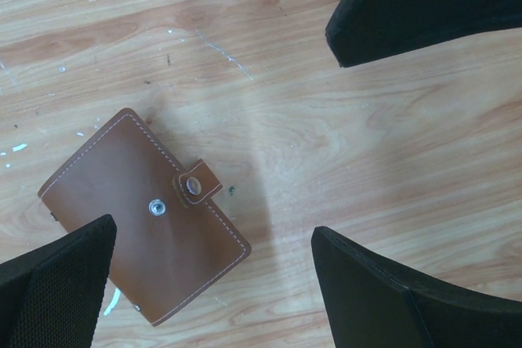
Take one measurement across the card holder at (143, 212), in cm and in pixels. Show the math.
True span ≈ 10.3 cm
Opposite edges: (85, 142), (213, 283)
Span in pixels = √((213 - 85)² + (283 - 142)²) = 190 px
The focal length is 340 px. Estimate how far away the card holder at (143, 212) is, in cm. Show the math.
Depth = focal length × true span / span in pixels = 340 × 10.3 / 190 = 18.4 cm
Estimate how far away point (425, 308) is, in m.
0.071
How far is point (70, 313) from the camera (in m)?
0.108
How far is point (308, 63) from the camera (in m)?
0.206
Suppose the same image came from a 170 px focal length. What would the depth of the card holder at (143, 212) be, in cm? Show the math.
Depth = focal length × true span / span in pixels = 170 × 10.3 / 190 = 9.2 cm
